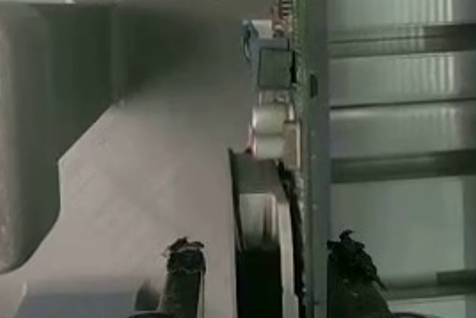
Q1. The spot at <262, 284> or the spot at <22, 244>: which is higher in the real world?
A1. The spot at <22, 244> is higher.

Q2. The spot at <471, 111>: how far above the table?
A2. Its height is 0 millimetres.

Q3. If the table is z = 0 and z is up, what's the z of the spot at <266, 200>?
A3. Its height is 73 millimetres.

